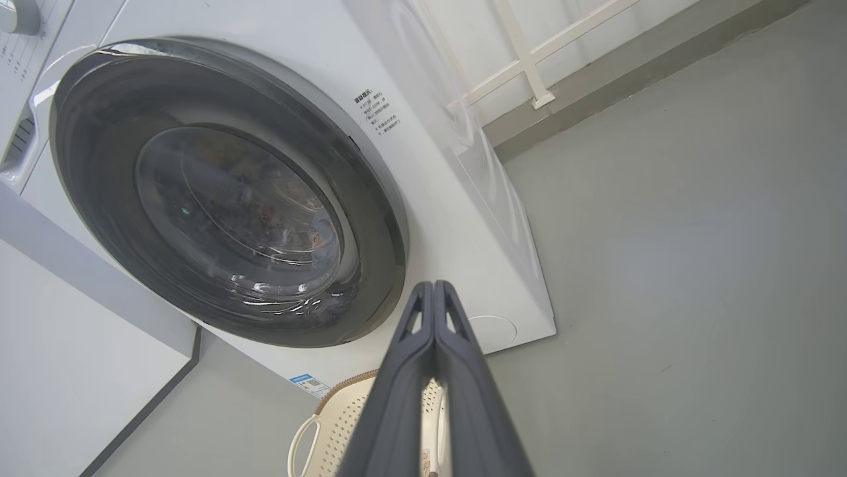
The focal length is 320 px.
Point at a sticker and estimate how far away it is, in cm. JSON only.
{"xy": [374, 106], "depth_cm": 32.6}
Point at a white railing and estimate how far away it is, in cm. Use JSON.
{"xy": [531, 55], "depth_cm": 89.6}
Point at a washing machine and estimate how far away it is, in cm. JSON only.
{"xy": [280, 101], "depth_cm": 29.1}
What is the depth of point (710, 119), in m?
0.664
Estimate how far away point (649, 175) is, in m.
0.653
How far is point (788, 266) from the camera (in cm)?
38.4
